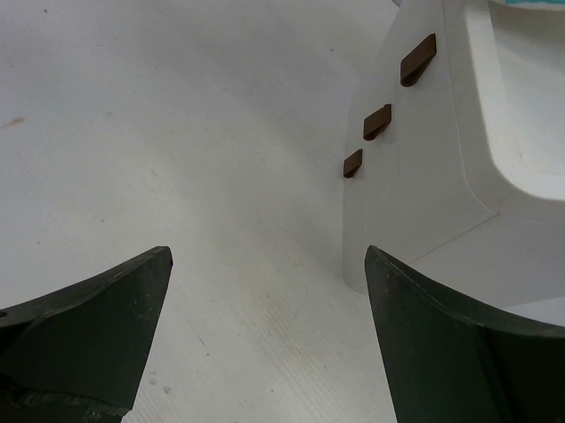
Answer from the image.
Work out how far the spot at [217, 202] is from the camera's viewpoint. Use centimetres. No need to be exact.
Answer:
Around 41 cm.
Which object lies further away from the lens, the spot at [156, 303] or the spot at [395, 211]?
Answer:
The spot at [395, 211] is the more distant one.
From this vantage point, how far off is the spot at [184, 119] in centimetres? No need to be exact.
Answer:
It's roughly 45 cm from the lens.
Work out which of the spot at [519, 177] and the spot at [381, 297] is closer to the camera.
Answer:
The spot at [381, 297] is closest.
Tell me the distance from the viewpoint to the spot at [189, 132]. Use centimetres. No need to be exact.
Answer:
44 cm, roughly.
